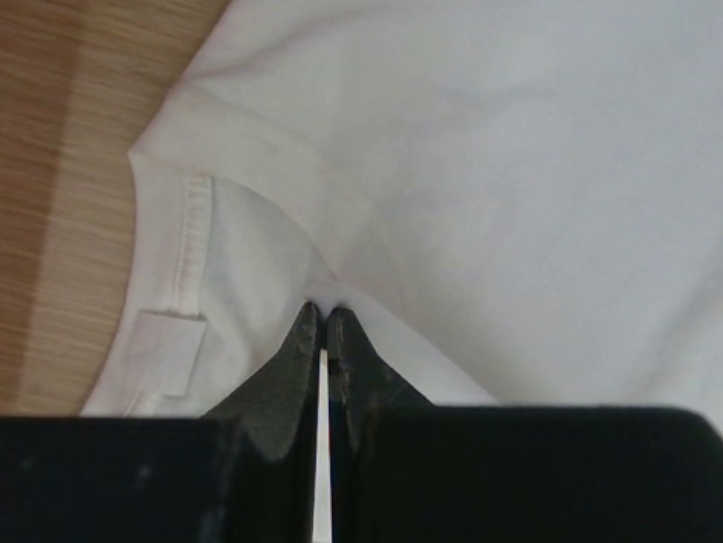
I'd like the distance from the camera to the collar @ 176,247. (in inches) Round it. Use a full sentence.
The estimated depth of the collar @ 176,247 from the camera is 9 inches.
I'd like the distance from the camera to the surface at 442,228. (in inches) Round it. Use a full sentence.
The estimated depth of the surface at 442,228 from the camera is 9 inches.
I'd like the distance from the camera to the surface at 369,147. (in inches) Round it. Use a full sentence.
The estimated depth of the surface at 369,147 from the camera is 9 inches.
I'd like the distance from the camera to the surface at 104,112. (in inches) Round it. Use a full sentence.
The estimated depth of the surface at 104,112 from the camera is 9 inches.
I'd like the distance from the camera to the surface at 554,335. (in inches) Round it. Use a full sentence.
The estimated depth of the surface at 554,335 from the camera is 10 inches.
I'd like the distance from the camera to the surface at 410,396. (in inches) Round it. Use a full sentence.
The estimated depth of the surface at 410,396 from the camera is 4 inches.
